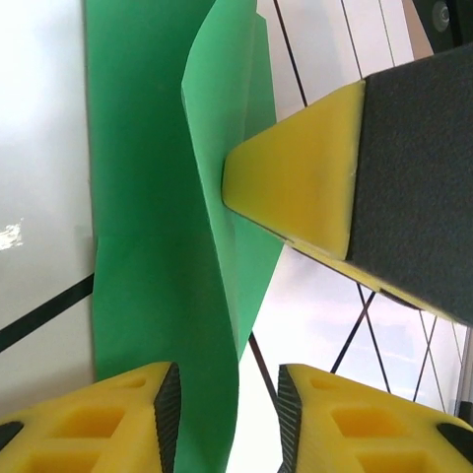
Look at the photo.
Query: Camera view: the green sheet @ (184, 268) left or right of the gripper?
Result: left
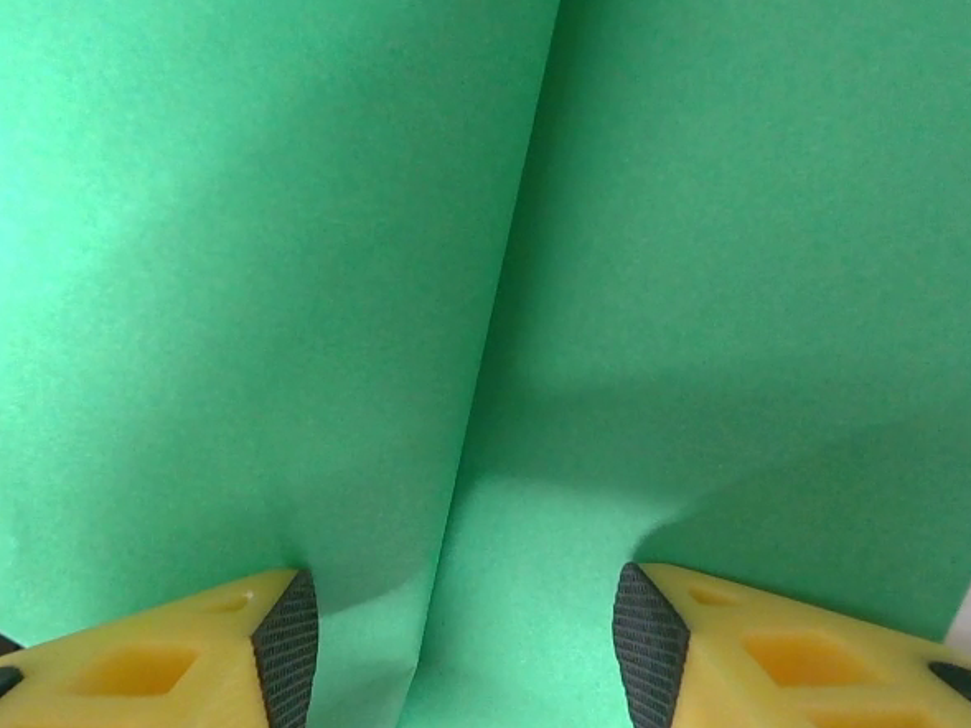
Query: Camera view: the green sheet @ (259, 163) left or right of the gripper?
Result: left
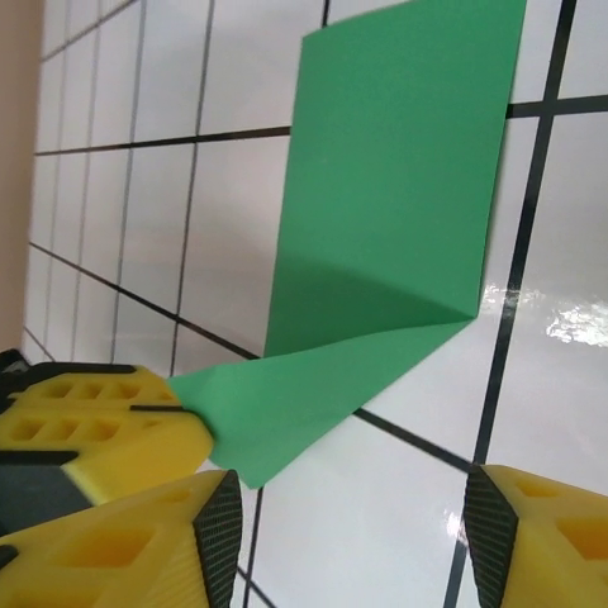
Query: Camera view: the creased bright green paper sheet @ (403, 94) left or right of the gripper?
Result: right
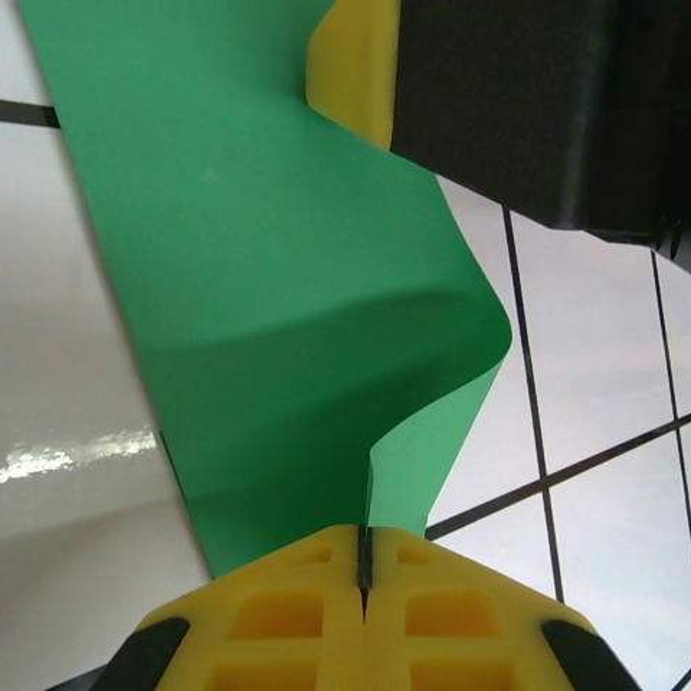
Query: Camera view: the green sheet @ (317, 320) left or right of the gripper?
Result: left
